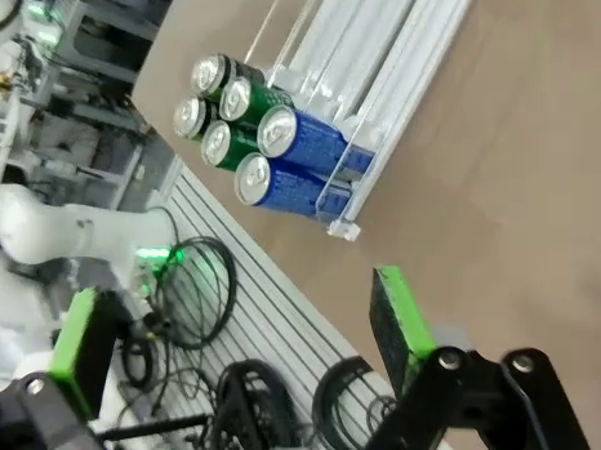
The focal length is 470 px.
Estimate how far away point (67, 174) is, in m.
2.871
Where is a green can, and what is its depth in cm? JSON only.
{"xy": [227, 143], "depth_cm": 49.8}
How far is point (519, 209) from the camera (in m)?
0.391
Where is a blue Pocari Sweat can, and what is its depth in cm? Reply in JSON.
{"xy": [293, 137], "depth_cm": 43.0}
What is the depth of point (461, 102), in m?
0.458
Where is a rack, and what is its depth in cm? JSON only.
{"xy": [368, 43], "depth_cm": 55.8}
